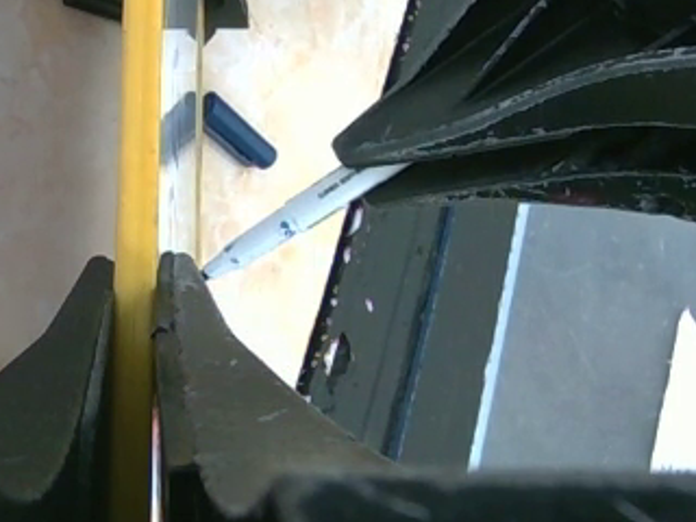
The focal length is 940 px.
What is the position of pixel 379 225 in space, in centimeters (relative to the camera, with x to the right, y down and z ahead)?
(1.3, -1.8, 46.4)

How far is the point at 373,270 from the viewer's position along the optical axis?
457 millimetres

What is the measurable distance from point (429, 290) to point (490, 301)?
0.169 feet

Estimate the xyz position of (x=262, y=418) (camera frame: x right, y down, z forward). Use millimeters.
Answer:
(-8, 15, 90)

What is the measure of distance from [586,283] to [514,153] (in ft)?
1.24

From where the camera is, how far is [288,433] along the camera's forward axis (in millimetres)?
87

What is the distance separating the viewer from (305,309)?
421mm

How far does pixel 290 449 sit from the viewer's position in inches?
3.29

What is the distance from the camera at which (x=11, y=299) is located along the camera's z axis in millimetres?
305

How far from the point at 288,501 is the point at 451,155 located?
21.4 centimetres

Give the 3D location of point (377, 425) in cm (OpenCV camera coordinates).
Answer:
(1.1, 7.4, 45.1)

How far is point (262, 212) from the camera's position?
404 mm

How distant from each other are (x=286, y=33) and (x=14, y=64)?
5.84 inches

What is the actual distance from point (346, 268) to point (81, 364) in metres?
0.34

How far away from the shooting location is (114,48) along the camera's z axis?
34.7 cm

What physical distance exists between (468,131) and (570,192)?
2.9 cm

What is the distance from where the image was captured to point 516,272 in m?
0.55

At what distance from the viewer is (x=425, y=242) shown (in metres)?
0.49
